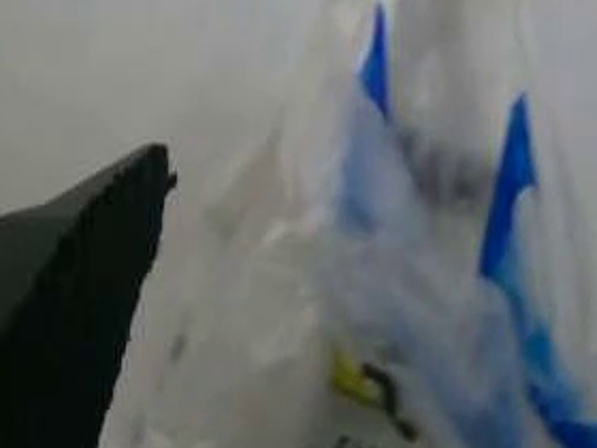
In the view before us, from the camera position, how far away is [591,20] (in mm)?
479

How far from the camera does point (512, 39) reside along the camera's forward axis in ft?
1.515

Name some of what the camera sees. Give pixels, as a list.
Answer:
- bag [423, 365]

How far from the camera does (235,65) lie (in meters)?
0.403

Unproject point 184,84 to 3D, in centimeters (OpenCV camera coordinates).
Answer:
(-6.5, -6.0, 39.7)

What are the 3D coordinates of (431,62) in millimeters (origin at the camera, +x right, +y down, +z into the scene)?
(84, -76, 419)

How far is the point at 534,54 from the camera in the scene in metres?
0.472

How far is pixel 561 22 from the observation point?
46.9 cm

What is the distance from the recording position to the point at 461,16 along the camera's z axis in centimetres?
42.3

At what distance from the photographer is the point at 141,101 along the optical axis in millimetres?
393

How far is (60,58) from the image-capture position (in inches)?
14.58
